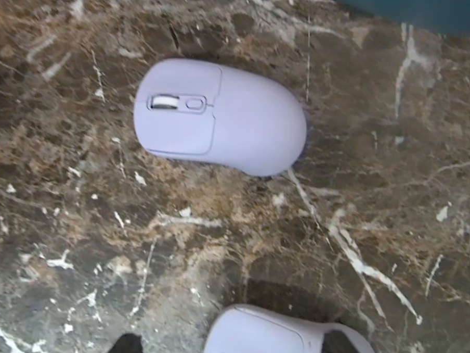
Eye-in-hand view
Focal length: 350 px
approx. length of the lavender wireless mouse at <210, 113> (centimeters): 11
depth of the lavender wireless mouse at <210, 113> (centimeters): 20
